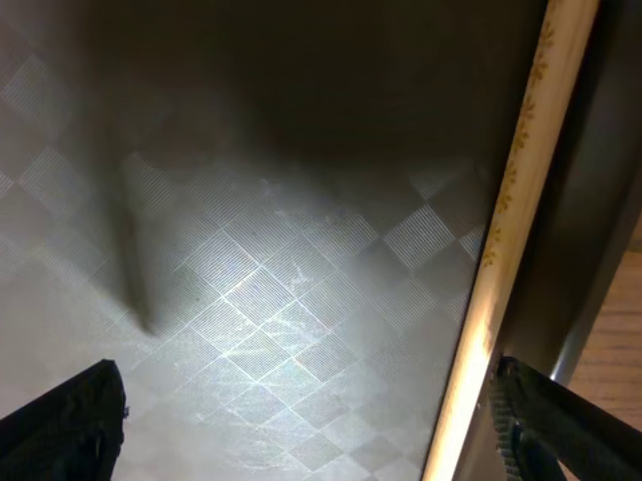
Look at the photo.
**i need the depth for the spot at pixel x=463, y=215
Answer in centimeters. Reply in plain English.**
The z-distance from the camera to the spot at pixel x=463, y=215 is 9.9 centimeters.

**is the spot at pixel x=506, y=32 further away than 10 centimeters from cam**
Nope

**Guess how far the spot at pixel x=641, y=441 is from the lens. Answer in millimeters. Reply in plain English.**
Looking through the camera, the spot at pixel x=641, y=441 is about 64 millimeters away.

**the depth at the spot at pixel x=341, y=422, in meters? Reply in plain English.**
The estimated depth of the spot at pixel x=341, y=422 from the camera is 0.125 meters.

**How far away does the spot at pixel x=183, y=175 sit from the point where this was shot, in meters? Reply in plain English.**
From where the picture was taken, the spot at pixel x=183, y=175 is about 0.092 meters away.

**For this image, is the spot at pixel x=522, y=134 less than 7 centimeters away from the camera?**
Nope

